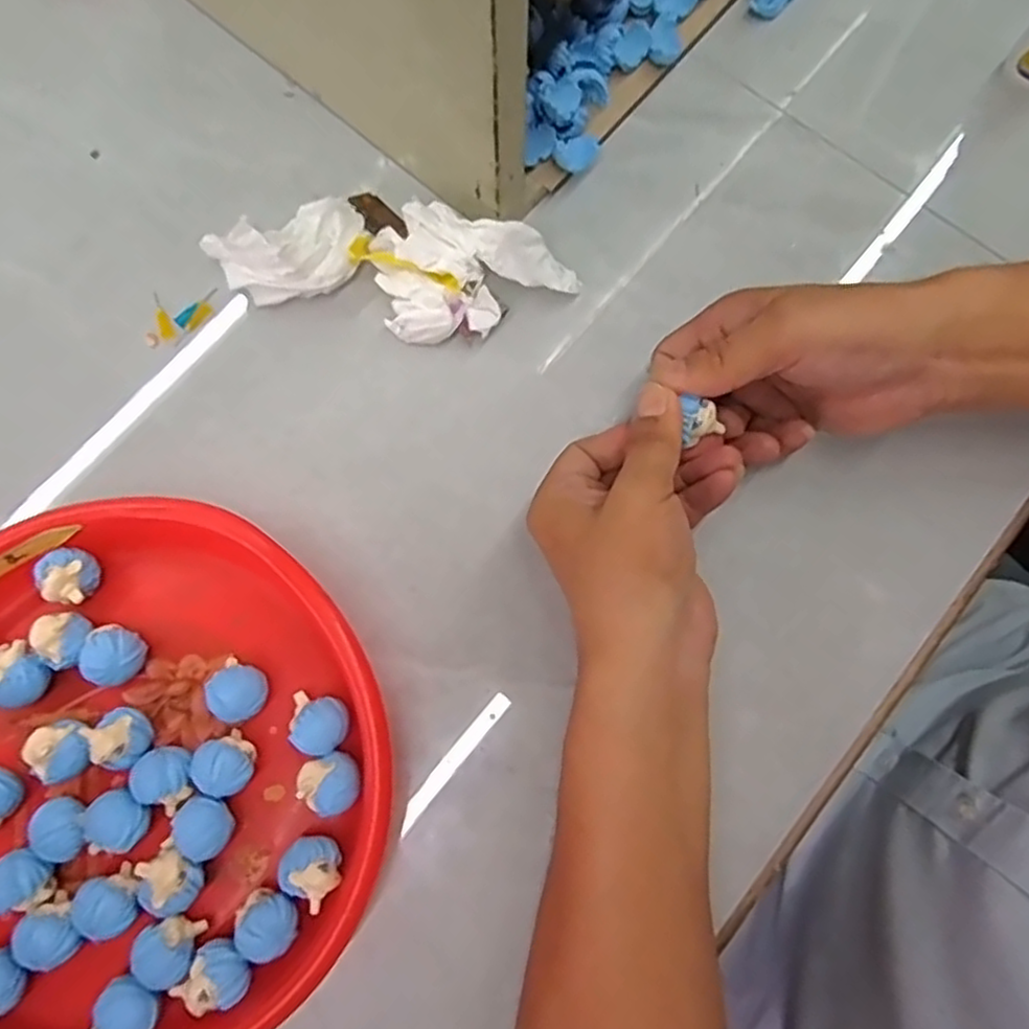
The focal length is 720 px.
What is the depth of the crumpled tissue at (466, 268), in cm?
40.0
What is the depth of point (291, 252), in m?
0.384
